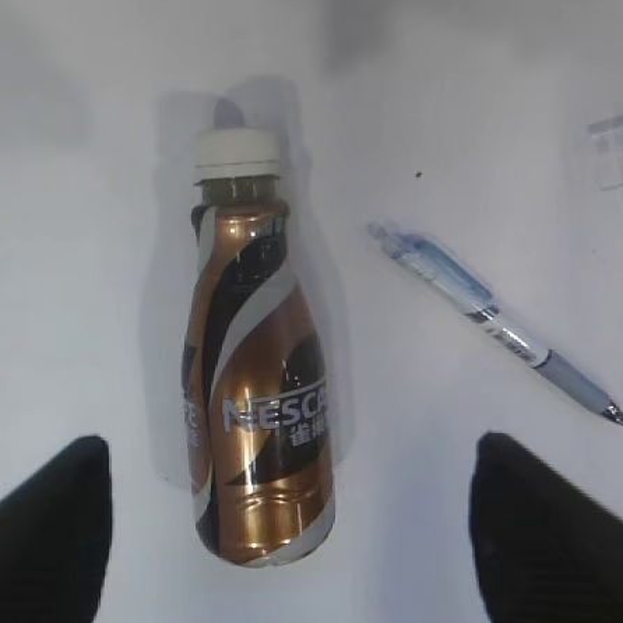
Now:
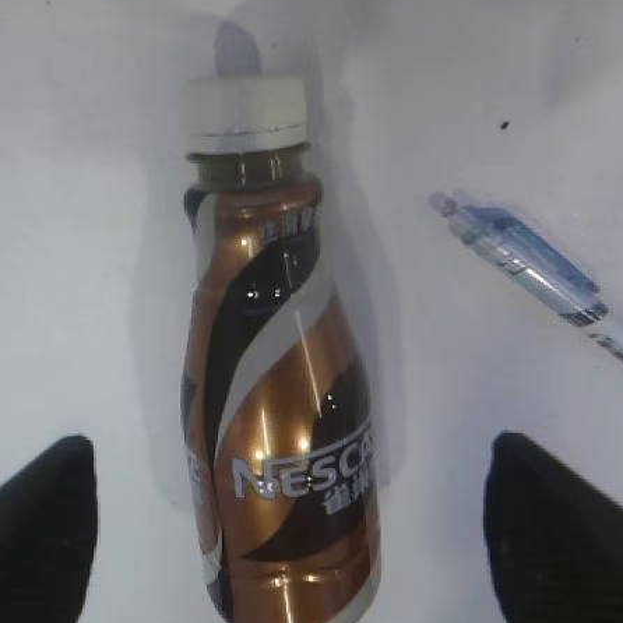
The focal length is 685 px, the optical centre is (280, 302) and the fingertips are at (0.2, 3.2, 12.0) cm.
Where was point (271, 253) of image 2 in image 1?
[254, 247]
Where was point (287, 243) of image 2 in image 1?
[265, 241]
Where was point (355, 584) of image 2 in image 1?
[312, 513]
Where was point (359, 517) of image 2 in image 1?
[316, 455]
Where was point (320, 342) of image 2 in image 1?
[287, 315]
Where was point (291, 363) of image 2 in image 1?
[266, 328]
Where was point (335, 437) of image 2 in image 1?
[299, 385]
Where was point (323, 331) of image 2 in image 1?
[289, 307]
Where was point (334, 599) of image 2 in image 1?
[296, 521]
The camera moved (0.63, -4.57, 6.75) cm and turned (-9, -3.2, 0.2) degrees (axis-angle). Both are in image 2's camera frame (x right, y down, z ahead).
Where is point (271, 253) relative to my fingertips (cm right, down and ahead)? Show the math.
Same point in image 1: (254, 247)
Lens distortion: small
Without the rotation = (254, 247) rotated by (9, 3.2, -0.2) degrees = (292, 136)
Parallax in y = 136 - 253 = -117 px
Pixels from centre = 136 - 302 = -166 px
Depth = (focal length × move down - pixels from centre × move ahead) / parallax = (685 × (-4.57) - (-166) × 6.75) / (-117) = (-3130.45 - (-1120.5)) / (-117) = -2009.95 / (-117) = 17.2 cm
Right of the camera = (x - centre x) × depth / focal length = (271 - 280) × 17.2 / 685 = -0.2 cm
Down from the camera = (y - centre y) × depth / focal length = (253 - 302) × 17.2 / 685 = -1.2 cm
Offset = (right, down, depth) - fingertips = (-0.2, -1.2, 17.2) - (0.2, 3.2, 12.0) = (-0.4, -4.4, 5.2) cm
Between the fingers? no
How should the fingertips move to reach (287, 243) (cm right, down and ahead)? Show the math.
Same point in image 1: (265, 241)
Lens distortion: small
Without the rotation = (265, 241) rotated by (9, 3.2, -0.2) degrees = (303, 130)
Parallax in y = 130 - 243 = -113 px
Pixels from centre = 130 - 302 = -172 px
Depth = (focal length × move down - pixels from centre × move ahead) / parallax = (685 × (-4.57) - (-172) × 6.75) / (-113) = (-3130.45 - (-1161)) / (-113) = -1969.45 / (-113) = 17.4 cm
Right of the camera = (x - centre x) × depth / focal length = (287 - 280) × 17.4 / 685 = 0.2 cm
Down from the camera = (y - centre y) × depth / focal length = (243 - 302) × 17.4 / 685 = -1.5 cm
Offset = (right, down, depth) - fingertips = (0.2, -1.5, 17.4) - (0.2, 3.2, 12.0) = (0.0, -4.7, 5.4) cm
Between the fingers? no
